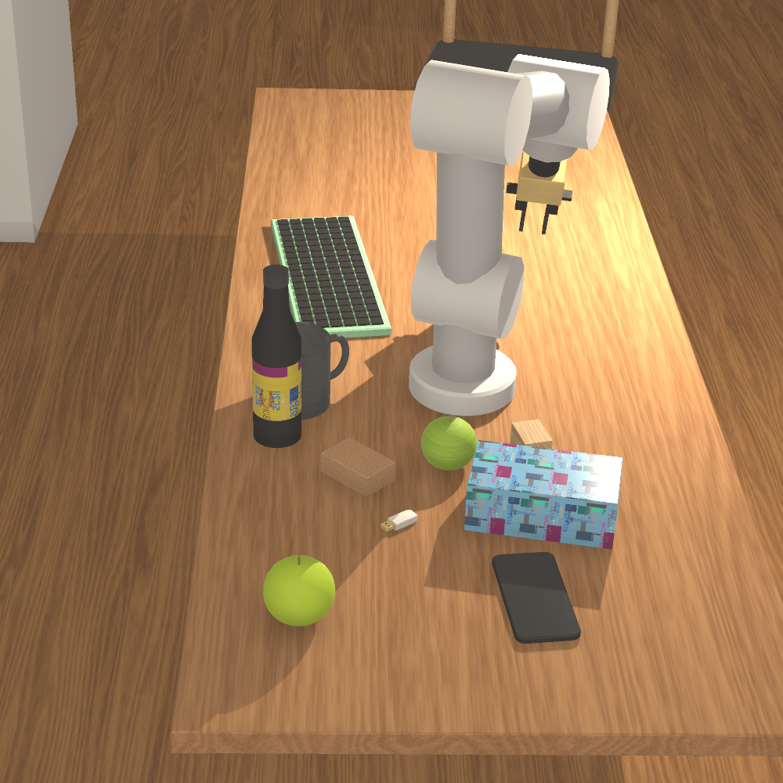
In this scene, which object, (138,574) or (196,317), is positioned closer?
(138,574)

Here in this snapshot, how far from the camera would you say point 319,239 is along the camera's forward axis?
8.066 feet

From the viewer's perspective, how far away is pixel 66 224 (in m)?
4.019

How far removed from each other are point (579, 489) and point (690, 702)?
0.297 meters

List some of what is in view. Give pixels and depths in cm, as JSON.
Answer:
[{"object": "keyboard", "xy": [330, 276], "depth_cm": 236.0}]

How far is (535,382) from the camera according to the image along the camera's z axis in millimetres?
2151

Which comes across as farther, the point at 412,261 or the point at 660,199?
the point at 660,199

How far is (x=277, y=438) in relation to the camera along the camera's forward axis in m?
1.993

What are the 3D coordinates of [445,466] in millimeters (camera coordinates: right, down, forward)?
(65, 90, 1944)

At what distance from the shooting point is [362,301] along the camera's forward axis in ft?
7.515

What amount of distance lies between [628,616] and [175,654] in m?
1.131

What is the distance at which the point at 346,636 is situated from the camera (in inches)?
67.07

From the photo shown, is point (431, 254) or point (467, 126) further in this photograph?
point (431, 254)

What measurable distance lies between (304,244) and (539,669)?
3.159 ft

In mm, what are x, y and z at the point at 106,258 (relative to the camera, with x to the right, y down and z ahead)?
(-681, -317, 3868)

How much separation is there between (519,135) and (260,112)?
1107mm

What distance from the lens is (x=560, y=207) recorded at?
2616 mm

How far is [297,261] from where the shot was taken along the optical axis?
239.1 cm
